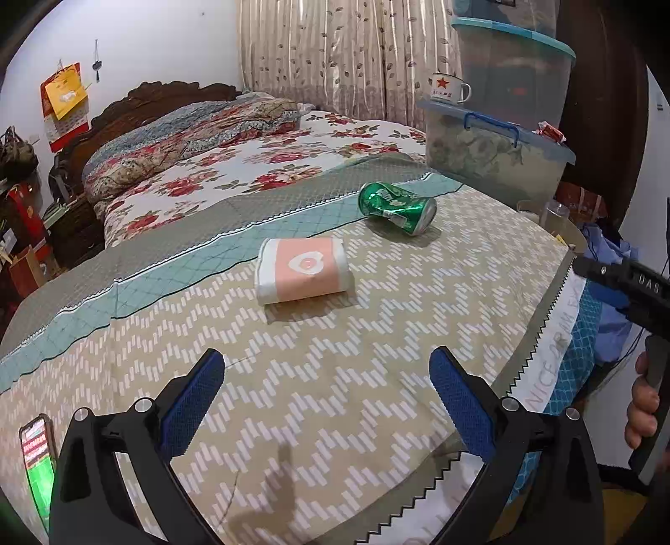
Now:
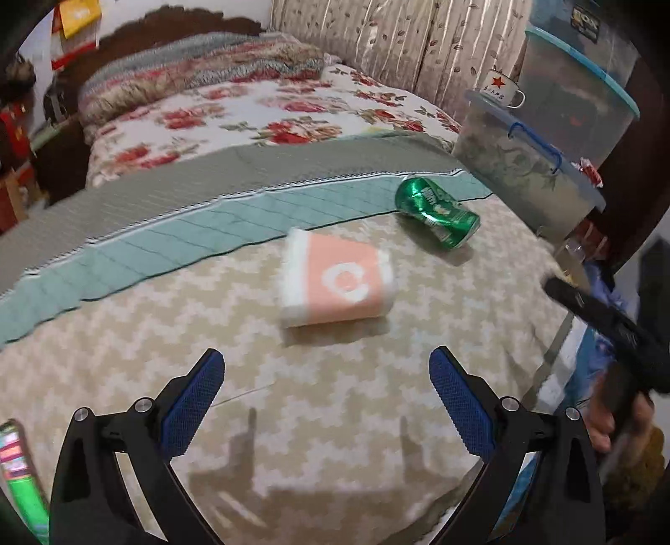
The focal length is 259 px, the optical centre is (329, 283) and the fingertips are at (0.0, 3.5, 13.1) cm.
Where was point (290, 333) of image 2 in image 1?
[271, 313]
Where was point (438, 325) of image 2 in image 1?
[407, 294]
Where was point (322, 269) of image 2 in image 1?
[288, 259]
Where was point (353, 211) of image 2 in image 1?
[326, 225]
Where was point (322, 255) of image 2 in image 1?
[287, 250]
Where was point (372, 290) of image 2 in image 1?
[327, 264]
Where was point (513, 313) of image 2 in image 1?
[492, 274]
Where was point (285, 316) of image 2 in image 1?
[260, 294]
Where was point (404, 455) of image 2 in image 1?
[385, 404]
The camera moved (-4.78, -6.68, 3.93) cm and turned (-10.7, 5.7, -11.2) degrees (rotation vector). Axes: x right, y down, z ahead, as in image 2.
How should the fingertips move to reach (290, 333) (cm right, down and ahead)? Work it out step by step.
Same point in image 1: (271, 313)
Lens distortion: small
Corrected for the turn = (271, 313) rotated by (10.7, -5.7, 11.2) degrees = (243, 250)
Shift in y = 250 - 333 = -83 px
Pixels from centre = 250 - 283 = -33 px
Depth = (focal length * move down - pixels from centre * move ahead) / shift = (259 * (-6.68) - (-33) * 3.93) / (-83) = (-1730.12 - (-129.69)) / (-83) = -1600.43 / (-83) = 19.3 cm
Right of the camera = (x - centre x) * depth / focal length = (290 - 329) * 19.3 / 259 = -2.9 cm
Down from the camera = (y - centre y) * depth / focal length = (333 - 283) * 19.3 / 259 = 3.7 cm
From the fingertips = (right, down, depth) - fingertips = (-2.9, 3.7, 19.3) - (0.0, 3.5, 13.1) = (-2.9, 0.2, 6.2) cm
Would the fingertips close on that exact spot? no
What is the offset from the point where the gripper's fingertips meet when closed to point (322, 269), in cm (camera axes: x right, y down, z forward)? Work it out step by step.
Same point in image 1: (288, 259)
Lens distortion: small
Corrected for the turn = (288, 259) rotated by (10.7, -5.7, 11.2) degrees = (270, 197)
Shift in y = 197 - 269 = -72 px
Pixels from centre = 197 - 283 = -86 px
Depth = (focal length * move down - pixels from centre * move ahead) / shift = (259 * (-6.68) - (-86) * 3.93) / (-72) = (-1730.12 - (-337.98)) / (-72) = -1392.14 / (-72) = 19.3 cm
Right of the camera = (x - centre x) * depth / focal length = (322 - 329) * 19.3 / 259 = -0.5 cm
Down from the camera = (y - centre y) * depth / focal length = (269 - 283) * 19.3 / 259 = -1.0 cm
From the fingertips = (right, down, depth) - fingertips = (-0.5, -1.0, 19.3) - (0.0, 3.5, 13.1) = (-0.5, -4.5, 6.2) cm
Would the fingertips close on that exact spot? no
